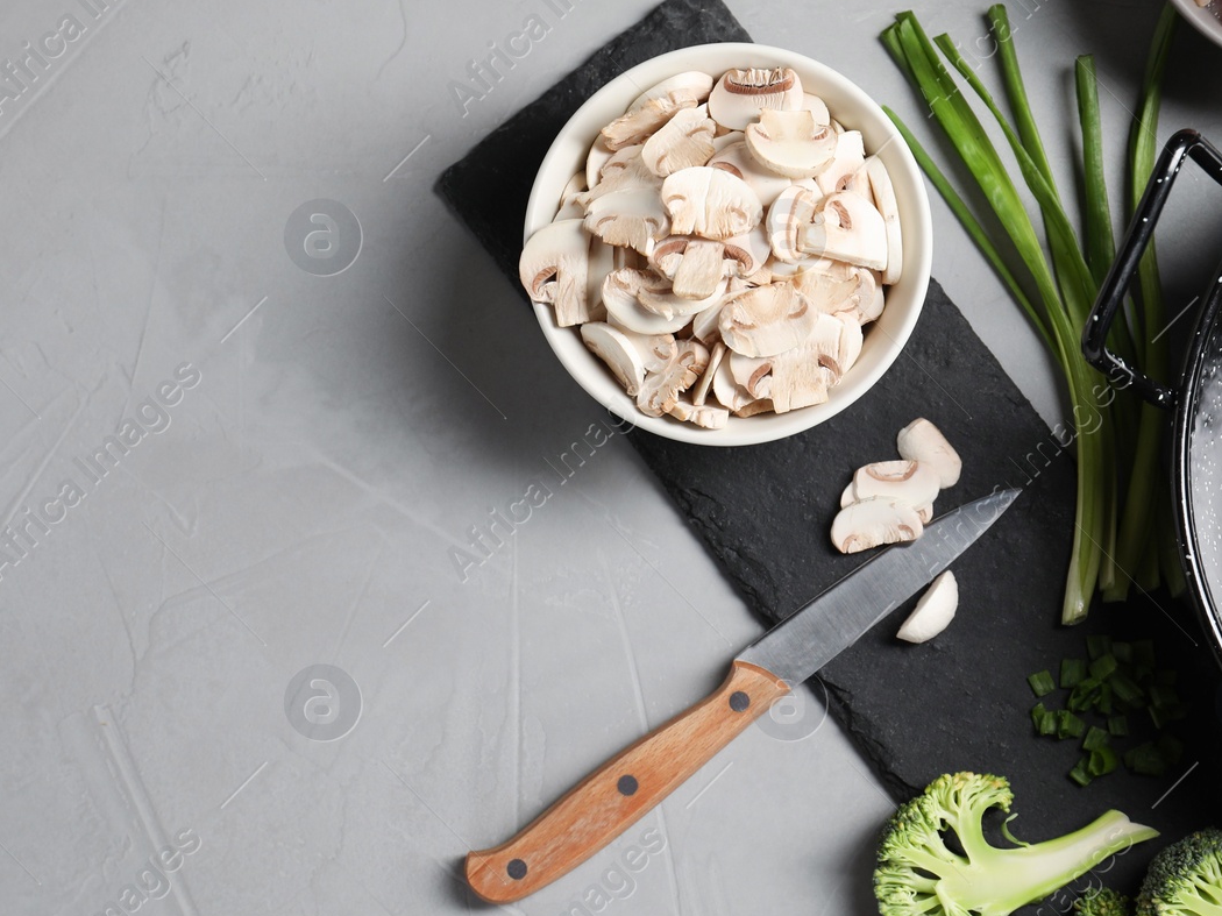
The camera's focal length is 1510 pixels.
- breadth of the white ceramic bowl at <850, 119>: 10.9 cm
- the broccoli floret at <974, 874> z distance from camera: 45.7 cm
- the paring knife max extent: 20.8 cm
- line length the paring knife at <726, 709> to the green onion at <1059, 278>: 16.9 cm
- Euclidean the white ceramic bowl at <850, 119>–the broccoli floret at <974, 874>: 22.7 cm
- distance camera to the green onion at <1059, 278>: 47.1 cm
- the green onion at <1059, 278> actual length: 18.3 cm
